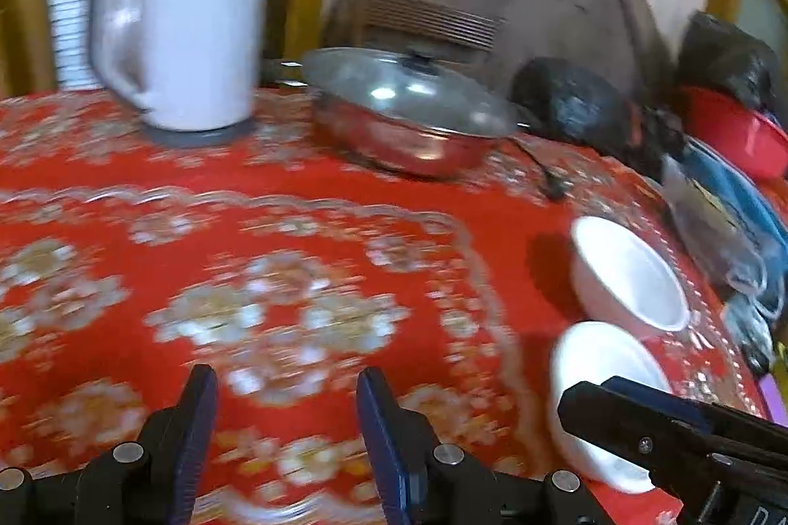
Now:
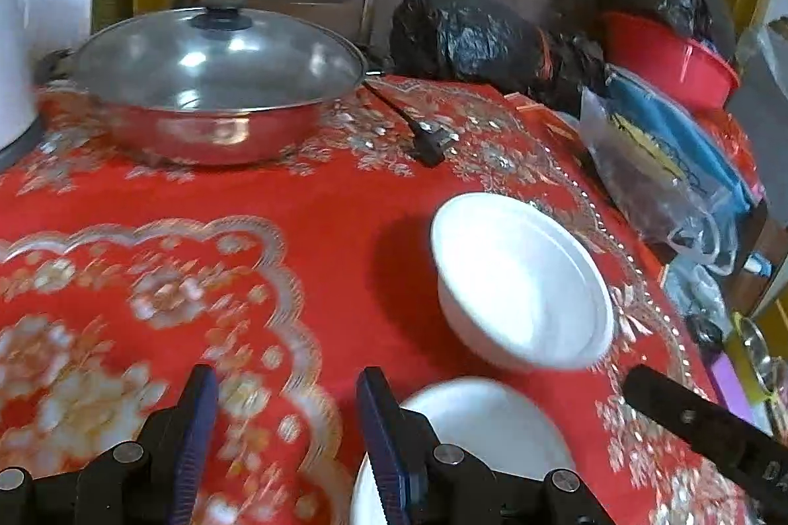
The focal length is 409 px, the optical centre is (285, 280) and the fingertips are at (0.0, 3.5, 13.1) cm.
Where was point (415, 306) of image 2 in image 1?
[557, 290]
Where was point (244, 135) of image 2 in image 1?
[436, 153]
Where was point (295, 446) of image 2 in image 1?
[496, 362]
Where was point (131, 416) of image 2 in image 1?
[385, 327]
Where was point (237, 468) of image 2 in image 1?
[459, 370]
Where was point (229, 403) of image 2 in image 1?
[450, 327]
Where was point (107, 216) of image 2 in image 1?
[337, 193]
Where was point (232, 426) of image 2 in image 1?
[453, 341]
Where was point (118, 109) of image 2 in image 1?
[346, 112]
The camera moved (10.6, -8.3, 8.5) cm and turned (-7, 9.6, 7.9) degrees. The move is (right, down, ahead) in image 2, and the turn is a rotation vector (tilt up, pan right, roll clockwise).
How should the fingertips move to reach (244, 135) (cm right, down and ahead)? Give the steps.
Same point in image 1: (436, 153)
Lens distortion: too large to triangulate
Estimated depth ≈ 28.8 cm
Right of the camera ≈ -3.0 cm
Down from the camera ≈ -10.8 cm
From the fingertips = (right, down, depth) - fingertips = (-3.0, -10.8, 28.8) - (0.0, 3.5, 13.1) = (-3.0, -14.3, 15.7) cm
Would the fingertips close on that exact spot? no
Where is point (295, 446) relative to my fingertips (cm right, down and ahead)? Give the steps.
Same point in image 1: (496, 362)
Lens distortion: large, but it mostly cancels out here
Without the rotation = (496, 362) rotated by (7, -9.6, -7.9) degrees = (419, 285)
Parallax in y = 285 - 446 = -161 px
Pixels from centre = 285 - 280 = 5 px
Depth = (focal length · move down - pixels from centre · move ahead) / parallax = (409 · (-8.3) - 5 · 8.5) / (-161) = (-3394.7 - 42.5) / (-161) = -3437.2 / (-161) = 21.3 cm
Right of the camera ≈ 0.6 cm
Down from the camera ≈ 9.1 cm
From the fingertips = (right, down, depth) - fingertips = (0.6, 9.1, 21.3) - (0.0, 3.5, 13.1) = (0.6, 5.6, 8.2) cm
Would the fingertips close on that exact spot? no
